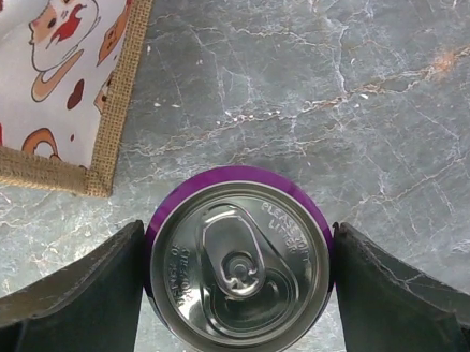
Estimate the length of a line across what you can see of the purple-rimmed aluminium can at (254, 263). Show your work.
Physical size ≈ 5.4 cm
Edges: (150, 263), (328, 263)
Apparent size = 328 − 150 = 178 px
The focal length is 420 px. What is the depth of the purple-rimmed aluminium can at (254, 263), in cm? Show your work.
Depth = focal length × physical size ÷ apparent size = 420 × 5.4 ÷ 178 = 12.7 cm
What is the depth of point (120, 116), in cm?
23.4
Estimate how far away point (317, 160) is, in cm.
24.0
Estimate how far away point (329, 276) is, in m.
0.130
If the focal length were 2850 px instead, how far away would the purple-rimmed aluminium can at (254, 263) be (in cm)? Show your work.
Depth = focal length × physical size ÷ apparent size = 2850 × 5.4 ÷ 178 = 86.5 cm
